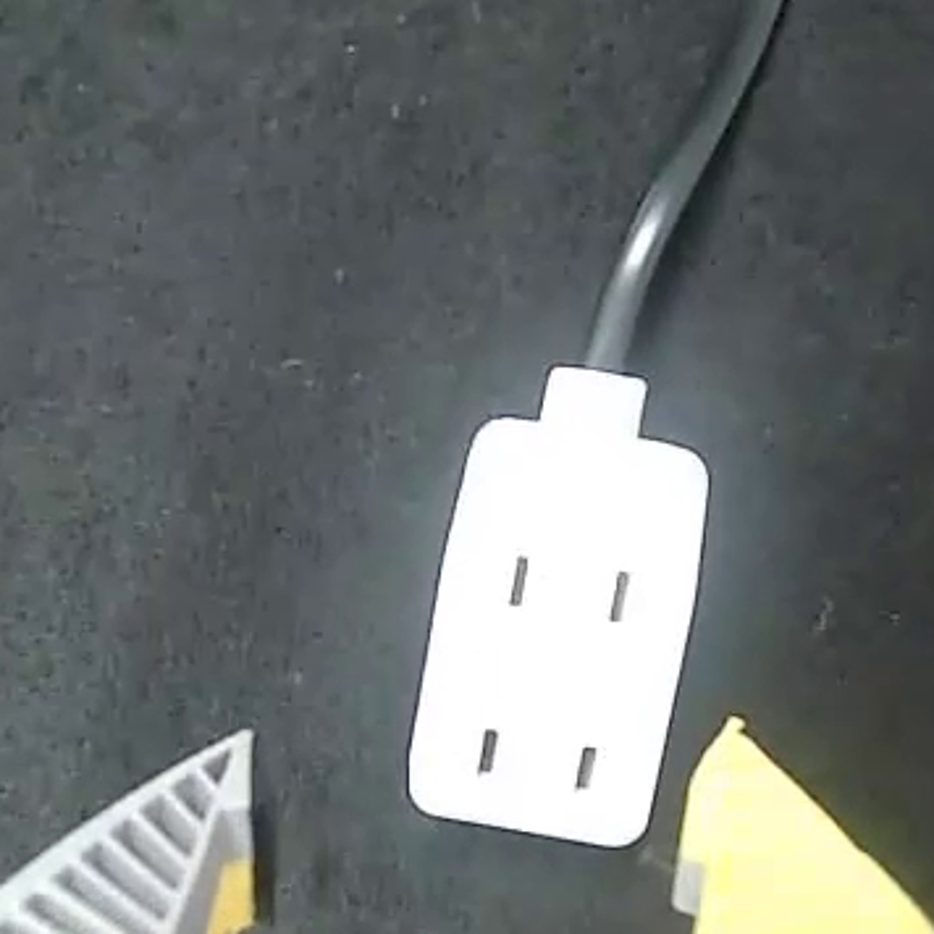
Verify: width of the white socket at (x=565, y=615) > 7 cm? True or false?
False.
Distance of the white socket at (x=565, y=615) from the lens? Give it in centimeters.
13.9
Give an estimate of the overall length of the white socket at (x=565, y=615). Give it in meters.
0.056
